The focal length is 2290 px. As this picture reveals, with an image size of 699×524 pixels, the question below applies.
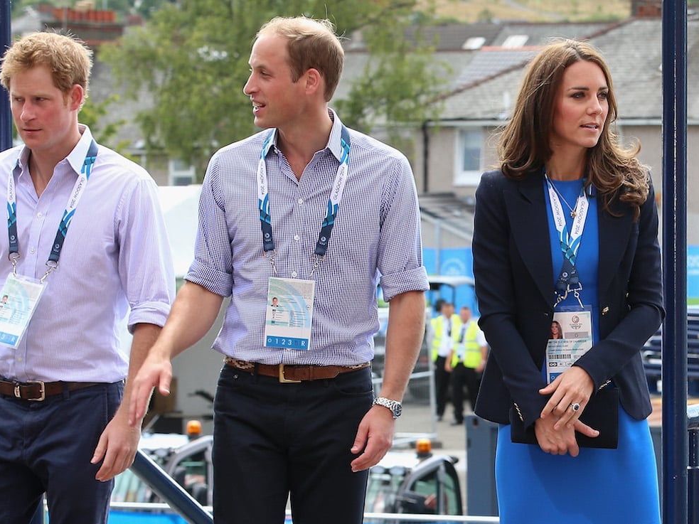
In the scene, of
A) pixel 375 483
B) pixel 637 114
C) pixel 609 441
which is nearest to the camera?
pixel 609 441

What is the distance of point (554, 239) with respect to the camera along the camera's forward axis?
5252mm

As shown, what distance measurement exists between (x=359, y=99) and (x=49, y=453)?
43.6 m

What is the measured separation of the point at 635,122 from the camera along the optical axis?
55.3 m

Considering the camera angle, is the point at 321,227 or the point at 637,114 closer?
the point at 321,227

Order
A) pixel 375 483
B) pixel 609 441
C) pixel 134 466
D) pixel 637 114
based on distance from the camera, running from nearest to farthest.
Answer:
pixel 609 441 < pixel 134 466 < pixel 375 483 < pixel 637 114

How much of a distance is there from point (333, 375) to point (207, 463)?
1221 cm

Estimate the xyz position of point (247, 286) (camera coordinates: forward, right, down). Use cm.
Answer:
(552, -25, 6)

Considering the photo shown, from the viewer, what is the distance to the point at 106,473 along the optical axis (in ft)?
17.4

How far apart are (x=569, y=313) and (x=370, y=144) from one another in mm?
755

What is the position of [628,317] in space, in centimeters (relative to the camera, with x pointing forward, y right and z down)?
(518, 63, 13)

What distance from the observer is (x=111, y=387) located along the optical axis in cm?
569

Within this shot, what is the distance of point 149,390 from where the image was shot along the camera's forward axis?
5159 mm

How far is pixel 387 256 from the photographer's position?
5.54m

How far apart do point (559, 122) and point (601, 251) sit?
0.35 metres

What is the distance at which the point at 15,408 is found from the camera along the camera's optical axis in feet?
18.5

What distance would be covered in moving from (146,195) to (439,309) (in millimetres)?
31902

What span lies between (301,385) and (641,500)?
0.84 metres

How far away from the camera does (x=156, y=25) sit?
50.6 metres

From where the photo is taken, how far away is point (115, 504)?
27.4ft

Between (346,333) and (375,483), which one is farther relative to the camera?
(375,483)

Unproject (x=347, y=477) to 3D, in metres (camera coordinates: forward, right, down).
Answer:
(5.42, -0.01, 0.51)
